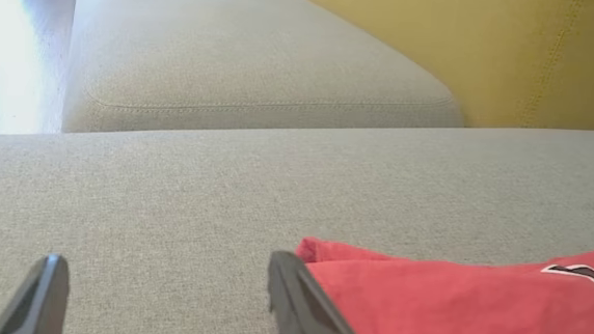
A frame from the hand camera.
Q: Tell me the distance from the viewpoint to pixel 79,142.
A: The depth is 44.3 cm.
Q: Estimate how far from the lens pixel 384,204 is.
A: 38.8 cm or so.
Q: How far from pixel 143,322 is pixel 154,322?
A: They're about 0.5 cm apart.
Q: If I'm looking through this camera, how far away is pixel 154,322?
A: Somewhere near 25.0 cm.
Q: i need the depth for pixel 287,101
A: It's 70.2 cm away.
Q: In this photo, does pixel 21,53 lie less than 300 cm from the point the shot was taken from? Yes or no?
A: Yes.
